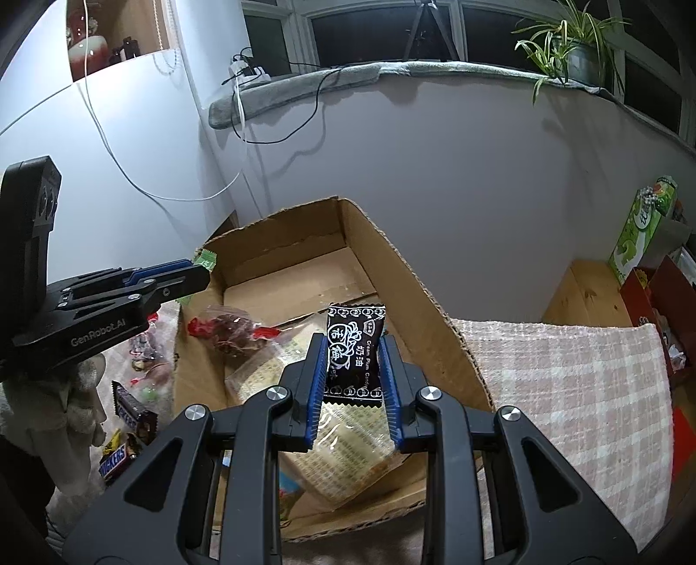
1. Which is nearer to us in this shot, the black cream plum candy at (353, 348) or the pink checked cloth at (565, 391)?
The black cream plum candy
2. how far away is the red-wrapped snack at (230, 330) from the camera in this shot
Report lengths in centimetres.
Approximately 18.9 centimetres
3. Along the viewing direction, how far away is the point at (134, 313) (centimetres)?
Approximately 9.3 centimetres
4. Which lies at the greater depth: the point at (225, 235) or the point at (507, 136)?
The point at (507, 136)
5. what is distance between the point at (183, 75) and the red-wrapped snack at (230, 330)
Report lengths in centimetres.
Approximately 65.9 centimetres
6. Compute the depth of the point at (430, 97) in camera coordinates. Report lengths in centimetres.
Approximately 40.5 centimetres
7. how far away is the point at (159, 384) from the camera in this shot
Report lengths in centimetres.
Approximately 20.2 centimetres
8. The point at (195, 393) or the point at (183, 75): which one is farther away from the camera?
The point at (183, 75)
